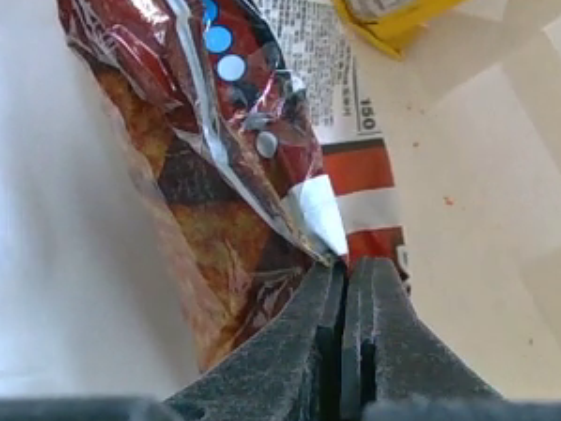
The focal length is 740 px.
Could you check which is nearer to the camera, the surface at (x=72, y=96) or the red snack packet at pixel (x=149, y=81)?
The red snack packet at pixel (x=149, y=81).
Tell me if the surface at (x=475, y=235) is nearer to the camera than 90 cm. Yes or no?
Yes.
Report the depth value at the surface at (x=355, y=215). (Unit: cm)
About 15.1 cm.
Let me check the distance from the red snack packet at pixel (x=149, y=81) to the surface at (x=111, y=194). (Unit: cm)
About 18.9 cm.
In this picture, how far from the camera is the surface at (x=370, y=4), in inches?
About 14.9 in.
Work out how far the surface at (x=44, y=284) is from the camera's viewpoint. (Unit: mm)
About 297 mm.
